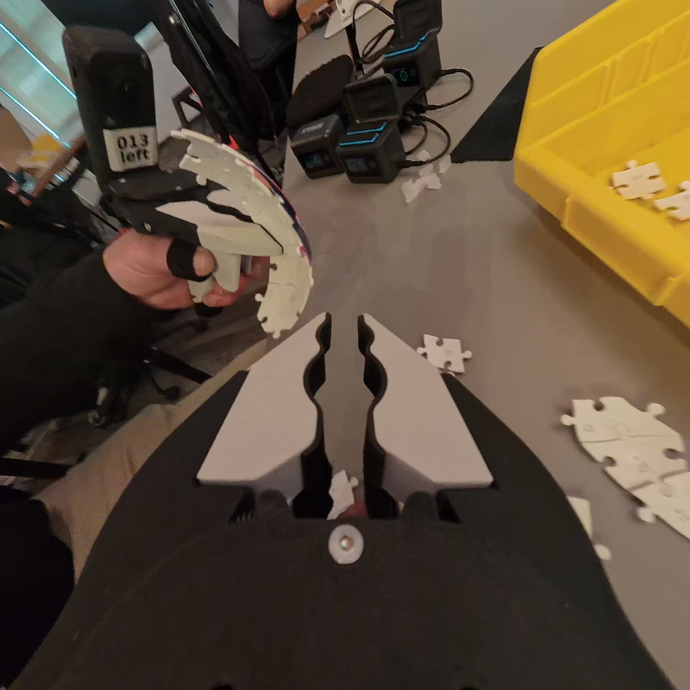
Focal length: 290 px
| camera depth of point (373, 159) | 35.1 cm |
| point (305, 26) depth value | 92.9 cm |
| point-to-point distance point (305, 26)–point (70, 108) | 465.1 cm |
